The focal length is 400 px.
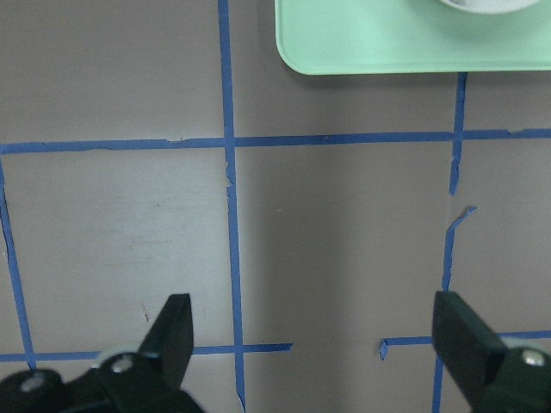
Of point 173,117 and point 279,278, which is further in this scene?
point 279,278

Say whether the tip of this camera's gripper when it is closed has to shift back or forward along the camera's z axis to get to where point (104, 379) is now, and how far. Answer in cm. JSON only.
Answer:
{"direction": "back", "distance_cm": 6.6}

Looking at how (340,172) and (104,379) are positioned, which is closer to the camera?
(104,379)

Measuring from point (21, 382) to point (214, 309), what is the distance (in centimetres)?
36.7

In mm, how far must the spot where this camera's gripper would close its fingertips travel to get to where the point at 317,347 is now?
334

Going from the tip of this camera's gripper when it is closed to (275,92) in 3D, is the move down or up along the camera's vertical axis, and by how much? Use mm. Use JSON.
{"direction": "up", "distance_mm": 150}

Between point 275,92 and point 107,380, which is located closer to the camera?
point 107,380

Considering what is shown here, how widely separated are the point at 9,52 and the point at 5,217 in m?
0.16

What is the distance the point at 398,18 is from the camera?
38.6 cm

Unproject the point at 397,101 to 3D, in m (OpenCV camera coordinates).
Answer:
(0.116, -0.104, 0.406)

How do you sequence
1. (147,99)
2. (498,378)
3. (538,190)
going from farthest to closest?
(538,190), (147,99), (498,378)

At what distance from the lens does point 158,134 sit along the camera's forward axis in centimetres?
40.4

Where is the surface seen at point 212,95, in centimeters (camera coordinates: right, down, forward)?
(-6.9, -10.9, 39.8)

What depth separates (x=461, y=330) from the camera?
120mm

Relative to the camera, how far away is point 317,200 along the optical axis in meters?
0.43

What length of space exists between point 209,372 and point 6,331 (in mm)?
230

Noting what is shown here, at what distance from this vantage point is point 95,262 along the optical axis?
1.414 ft

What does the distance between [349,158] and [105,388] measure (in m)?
0.36

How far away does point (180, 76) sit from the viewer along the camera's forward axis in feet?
1.29

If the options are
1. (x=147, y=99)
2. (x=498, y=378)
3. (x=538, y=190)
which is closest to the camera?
(x=498, y=378)

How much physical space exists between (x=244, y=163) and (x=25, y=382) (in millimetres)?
334

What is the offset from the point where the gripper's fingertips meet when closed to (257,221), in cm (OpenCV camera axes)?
(-3.8, -2.1, 27.0)

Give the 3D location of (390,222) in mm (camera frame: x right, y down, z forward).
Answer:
(117, 19, 435)

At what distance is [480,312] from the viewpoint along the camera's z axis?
0.47 metres

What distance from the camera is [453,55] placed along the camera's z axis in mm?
396

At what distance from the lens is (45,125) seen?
1.302 ft

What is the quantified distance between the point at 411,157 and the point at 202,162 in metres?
0.22
